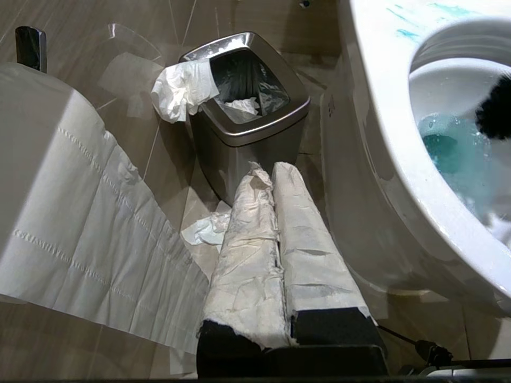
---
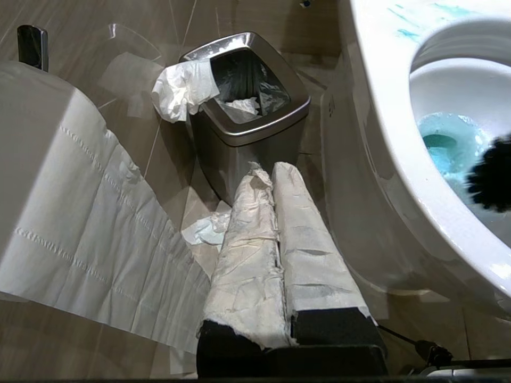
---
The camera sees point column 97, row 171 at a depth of 195 mm.
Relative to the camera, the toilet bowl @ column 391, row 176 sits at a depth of 396 mm.
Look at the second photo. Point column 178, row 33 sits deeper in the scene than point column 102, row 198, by 444 mm.
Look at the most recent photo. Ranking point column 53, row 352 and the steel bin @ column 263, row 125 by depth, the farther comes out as the steel bin @ column 263, row 125.
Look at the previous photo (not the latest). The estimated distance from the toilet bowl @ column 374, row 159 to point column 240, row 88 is 380 mm.
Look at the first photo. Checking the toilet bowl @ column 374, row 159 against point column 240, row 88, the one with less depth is the toilet bowl @ column 374, row 159.
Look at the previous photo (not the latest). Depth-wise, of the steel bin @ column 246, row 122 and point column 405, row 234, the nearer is point column 405, row 234.
